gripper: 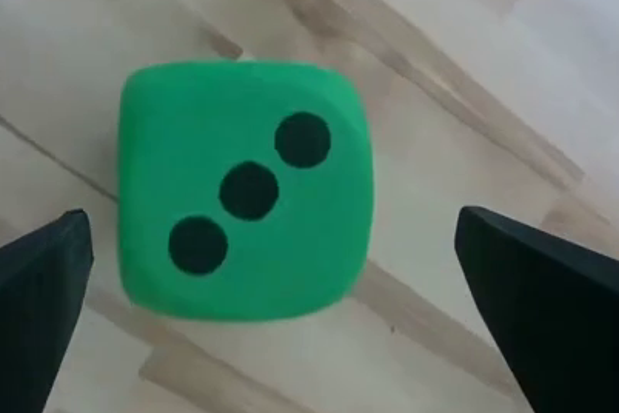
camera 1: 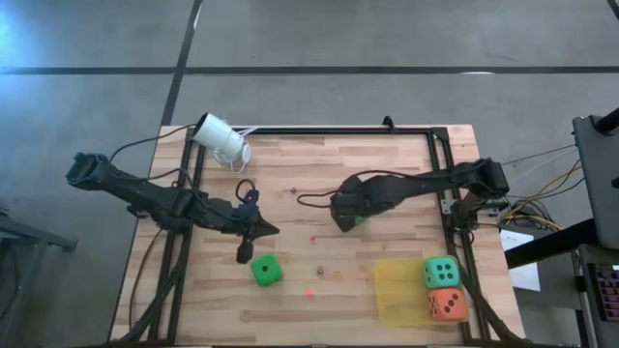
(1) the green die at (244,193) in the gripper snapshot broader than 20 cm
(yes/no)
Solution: no
